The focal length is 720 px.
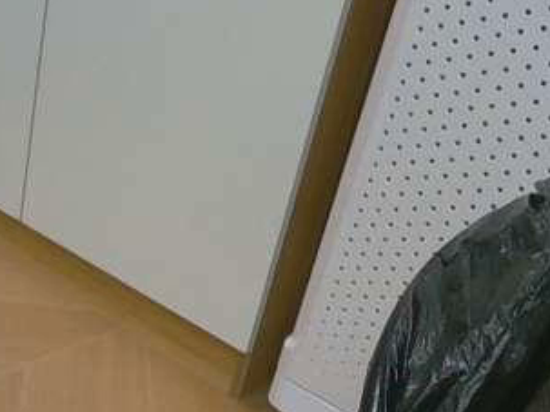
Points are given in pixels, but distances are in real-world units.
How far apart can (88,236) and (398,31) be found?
0.499 metres

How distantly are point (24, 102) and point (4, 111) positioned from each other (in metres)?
0.042

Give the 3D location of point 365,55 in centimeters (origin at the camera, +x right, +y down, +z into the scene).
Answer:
(9.2, -15.0, 73.4)

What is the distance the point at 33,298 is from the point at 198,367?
0.245 m

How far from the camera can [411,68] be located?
0.650 m

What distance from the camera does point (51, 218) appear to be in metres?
0.977

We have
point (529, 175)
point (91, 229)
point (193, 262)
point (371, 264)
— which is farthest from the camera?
point (91, 229)

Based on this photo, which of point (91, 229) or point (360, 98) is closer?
point (360, 98)

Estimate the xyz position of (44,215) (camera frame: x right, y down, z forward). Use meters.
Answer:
(-0.308, 0.015, 0.985)

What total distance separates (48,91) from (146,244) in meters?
0.233

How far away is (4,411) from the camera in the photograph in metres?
0.756

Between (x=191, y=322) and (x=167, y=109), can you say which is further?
(x=191, y=322)

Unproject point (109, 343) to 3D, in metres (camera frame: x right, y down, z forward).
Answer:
(-0.212, 0.179, 0.922)

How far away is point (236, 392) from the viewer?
87.4cm

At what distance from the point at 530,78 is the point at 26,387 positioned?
0.615 m

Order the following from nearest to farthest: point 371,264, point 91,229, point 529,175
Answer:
point 529,175 → point 371,264 → point 91,229

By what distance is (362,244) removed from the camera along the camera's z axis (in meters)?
0.701

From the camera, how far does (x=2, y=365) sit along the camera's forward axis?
0.824 metres

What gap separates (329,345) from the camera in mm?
739

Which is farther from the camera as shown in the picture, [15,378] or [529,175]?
[15,378]

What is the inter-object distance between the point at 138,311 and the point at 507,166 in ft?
1.915

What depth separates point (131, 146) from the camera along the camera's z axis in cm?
88.1

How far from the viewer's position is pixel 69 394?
80.8 cm
